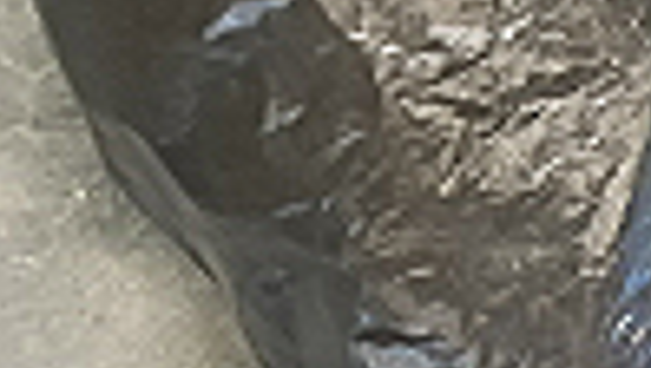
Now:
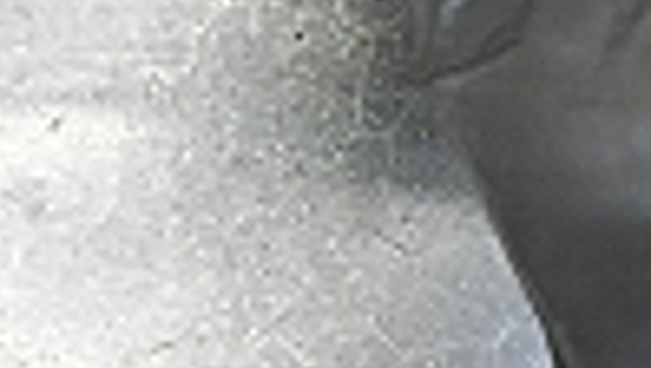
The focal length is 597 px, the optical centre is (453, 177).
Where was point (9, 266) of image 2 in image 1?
out of view
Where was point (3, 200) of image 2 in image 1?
out of view
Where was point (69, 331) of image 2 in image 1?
out of view
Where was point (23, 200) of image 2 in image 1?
out of view
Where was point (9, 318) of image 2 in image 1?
out of view
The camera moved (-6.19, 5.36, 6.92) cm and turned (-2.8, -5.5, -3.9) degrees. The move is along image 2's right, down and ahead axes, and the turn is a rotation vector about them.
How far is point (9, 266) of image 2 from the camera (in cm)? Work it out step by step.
Same point in image 1: out of view, so can't triangulate
Estimated depth ≈ 18.8 cm
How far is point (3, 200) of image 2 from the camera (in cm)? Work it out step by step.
Same point in image 1: out of view, so can't triangulate
Estimated depth ≈ 18.6 cm
